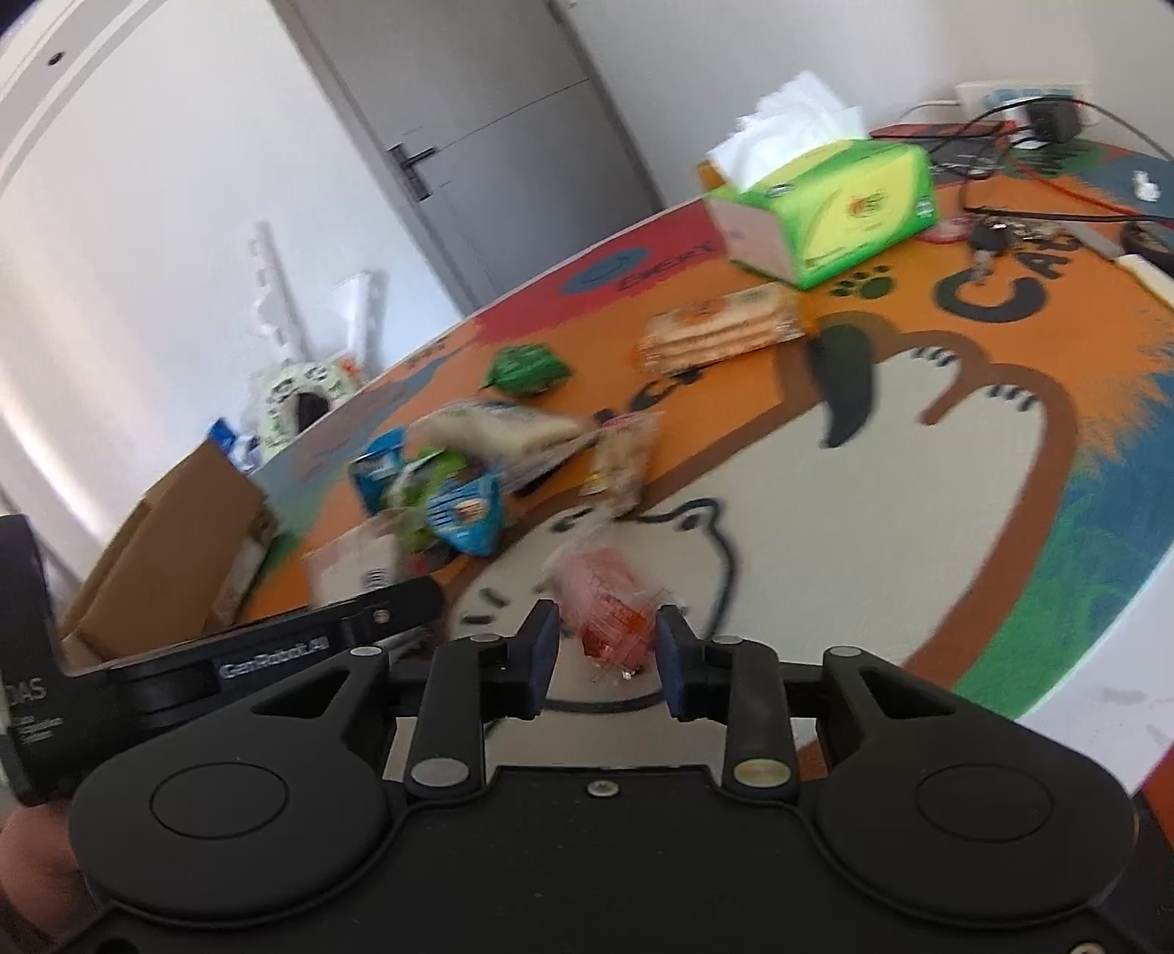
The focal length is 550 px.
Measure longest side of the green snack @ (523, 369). It comes to about 2.0 inches.
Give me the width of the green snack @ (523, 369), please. Around 1.3 inches, I'd say.
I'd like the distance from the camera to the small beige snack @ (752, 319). 10.4 inches.
